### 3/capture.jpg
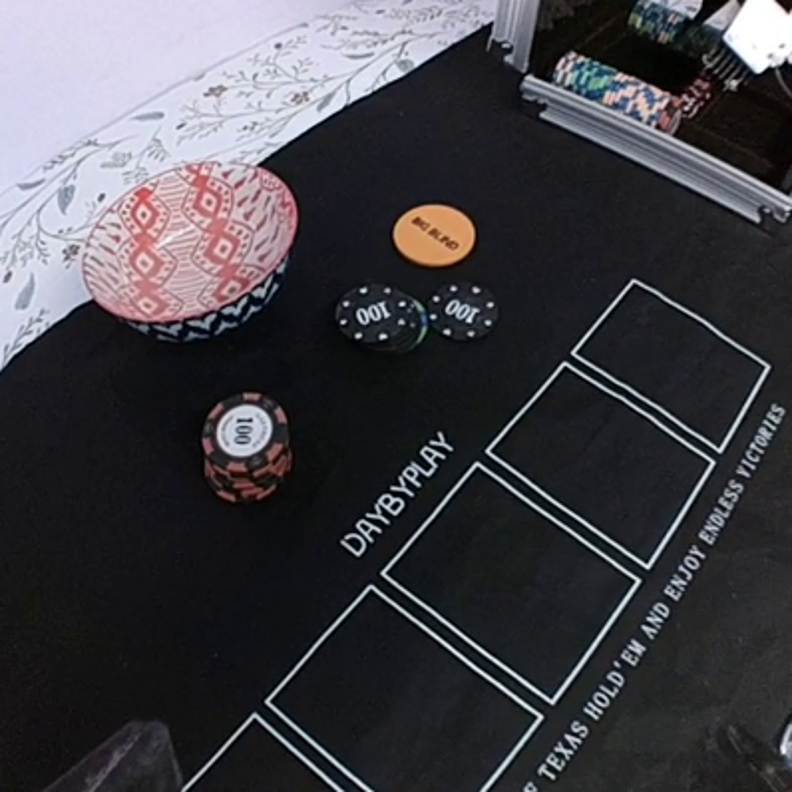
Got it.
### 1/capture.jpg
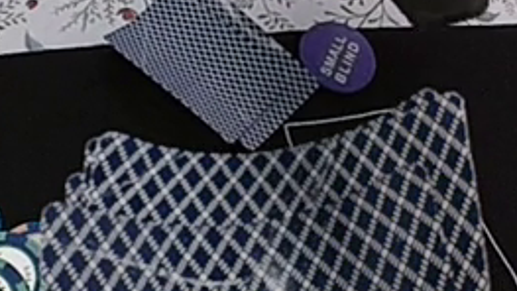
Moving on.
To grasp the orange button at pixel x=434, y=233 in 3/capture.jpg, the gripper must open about 4.8cm.
